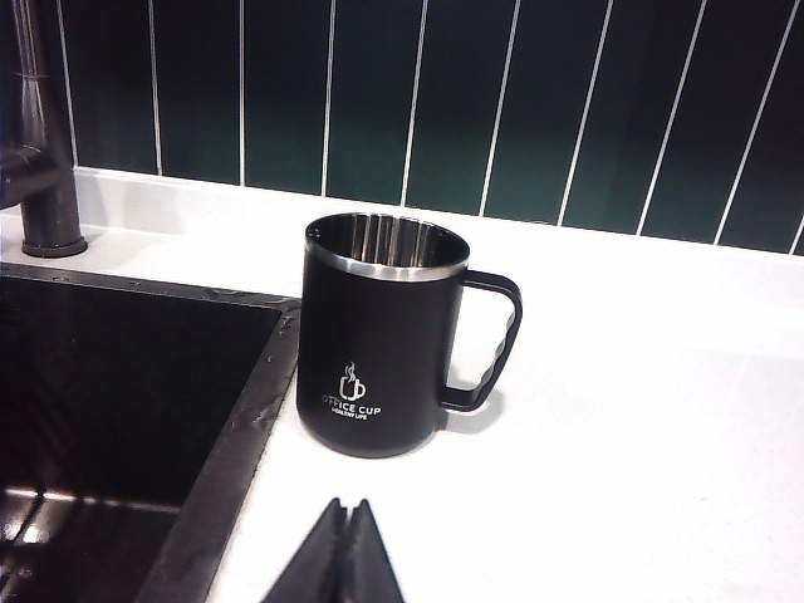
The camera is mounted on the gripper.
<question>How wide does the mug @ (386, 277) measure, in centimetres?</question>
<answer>~10.8 cm</answer>
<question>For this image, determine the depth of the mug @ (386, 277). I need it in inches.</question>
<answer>~10.0 in</answer>
